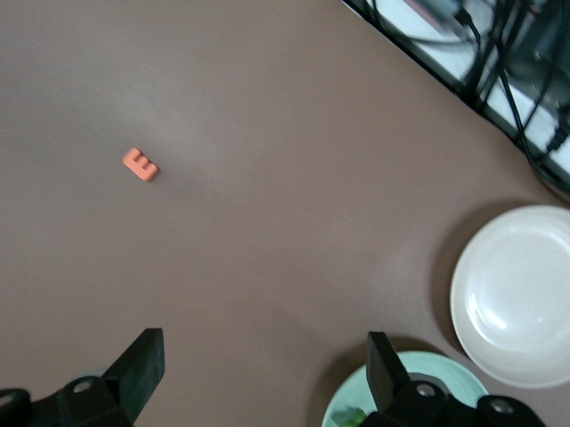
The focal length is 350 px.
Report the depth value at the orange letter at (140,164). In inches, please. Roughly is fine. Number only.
14
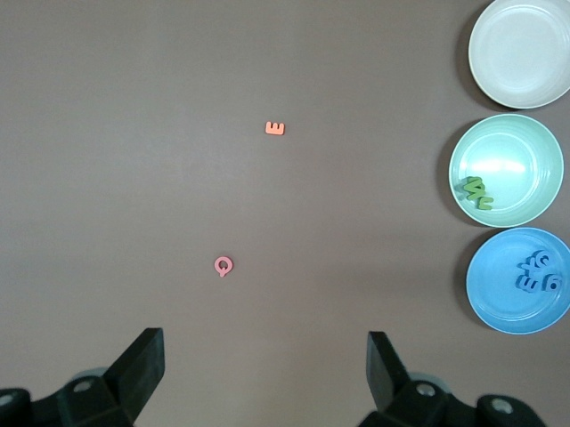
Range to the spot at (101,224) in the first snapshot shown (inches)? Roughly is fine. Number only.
14
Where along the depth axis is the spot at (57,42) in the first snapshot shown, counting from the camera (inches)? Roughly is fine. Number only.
14
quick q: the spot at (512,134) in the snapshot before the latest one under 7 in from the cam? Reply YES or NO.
NO
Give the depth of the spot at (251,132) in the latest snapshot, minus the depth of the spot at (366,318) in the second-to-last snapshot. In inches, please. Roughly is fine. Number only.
10
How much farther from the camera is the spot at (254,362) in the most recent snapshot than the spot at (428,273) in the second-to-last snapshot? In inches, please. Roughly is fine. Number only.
11
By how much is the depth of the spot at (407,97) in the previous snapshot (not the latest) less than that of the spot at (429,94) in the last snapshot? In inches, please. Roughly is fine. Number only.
9
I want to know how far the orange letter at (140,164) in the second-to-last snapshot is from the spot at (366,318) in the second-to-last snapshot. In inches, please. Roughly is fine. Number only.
12
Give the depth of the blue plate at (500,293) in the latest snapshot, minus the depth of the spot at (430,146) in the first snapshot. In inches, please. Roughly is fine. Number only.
10
